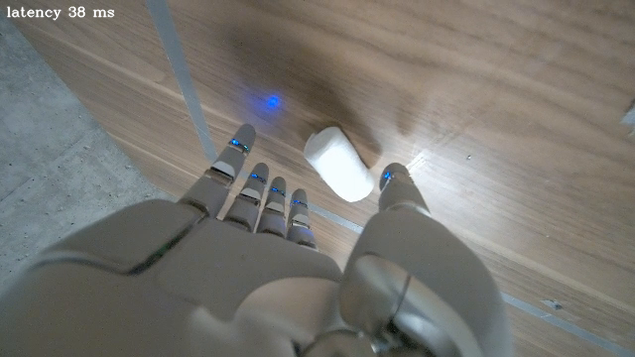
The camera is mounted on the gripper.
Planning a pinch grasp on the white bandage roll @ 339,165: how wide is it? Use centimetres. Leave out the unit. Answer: 3.1
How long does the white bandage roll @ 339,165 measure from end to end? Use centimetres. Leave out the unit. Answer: 6.1
